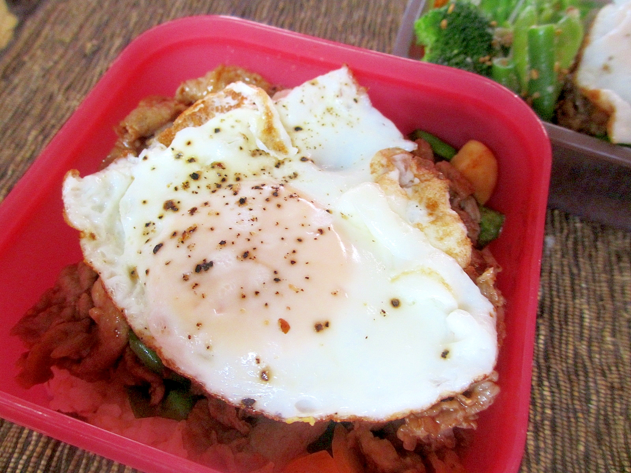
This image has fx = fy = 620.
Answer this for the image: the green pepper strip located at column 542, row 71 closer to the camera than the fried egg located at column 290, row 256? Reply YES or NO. NO
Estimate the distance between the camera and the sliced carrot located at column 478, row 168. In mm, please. ~175 mm
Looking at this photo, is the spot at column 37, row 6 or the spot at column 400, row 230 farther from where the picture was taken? The spot at column 37, row 6
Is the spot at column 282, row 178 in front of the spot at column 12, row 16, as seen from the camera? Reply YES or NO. YES
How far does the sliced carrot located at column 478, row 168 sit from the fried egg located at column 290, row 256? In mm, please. ~66 mm
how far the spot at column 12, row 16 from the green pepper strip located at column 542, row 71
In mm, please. ~193 mm
